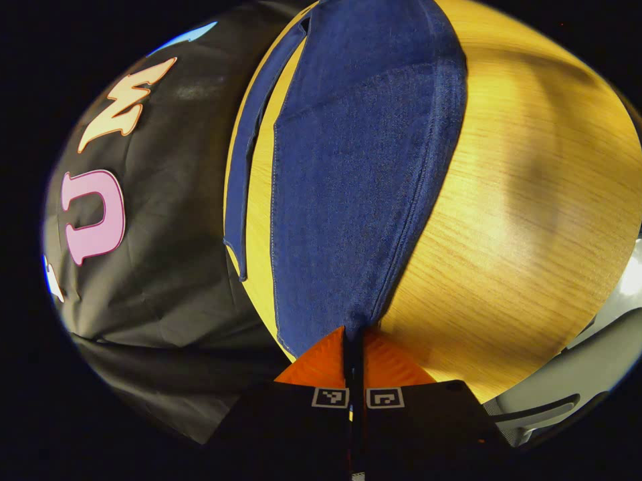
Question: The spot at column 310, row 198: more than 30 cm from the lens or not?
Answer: No.

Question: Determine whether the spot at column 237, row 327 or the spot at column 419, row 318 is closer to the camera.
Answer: The spot at column 419, row 318.

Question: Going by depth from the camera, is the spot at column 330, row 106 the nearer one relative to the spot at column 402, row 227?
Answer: No.

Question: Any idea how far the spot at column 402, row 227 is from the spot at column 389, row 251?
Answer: 1.8 cm.

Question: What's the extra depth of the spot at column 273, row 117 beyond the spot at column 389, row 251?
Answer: 15.1 cm.

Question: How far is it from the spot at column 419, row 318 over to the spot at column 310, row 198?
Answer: 13.6 cm.

